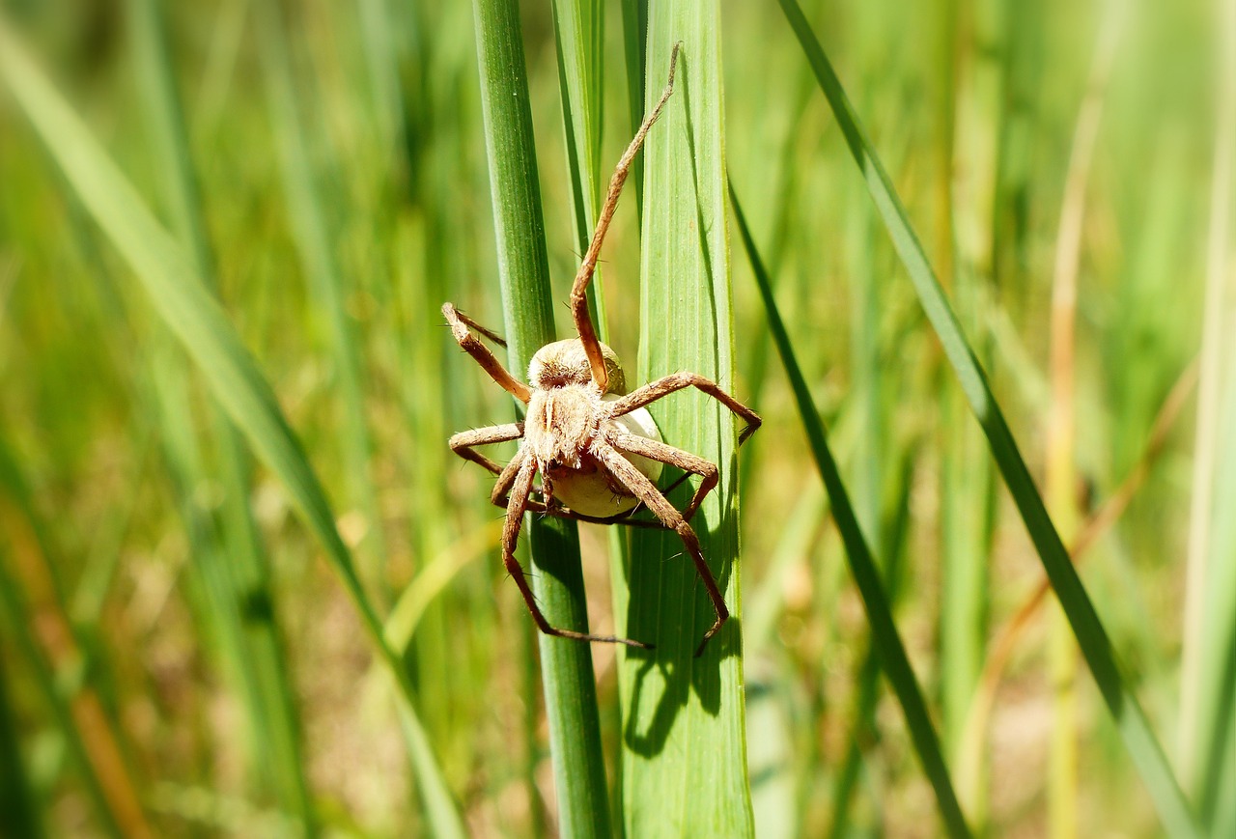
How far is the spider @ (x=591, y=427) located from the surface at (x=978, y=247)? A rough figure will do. Roughly 4cm.
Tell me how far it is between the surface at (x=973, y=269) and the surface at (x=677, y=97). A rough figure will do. The distance is about 4cm.
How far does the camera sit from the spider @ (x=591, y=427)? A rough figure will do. Maybe 7cm.
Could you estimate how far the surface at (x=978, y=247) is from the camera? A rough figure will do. Roughly 8cm from the viewpoint.
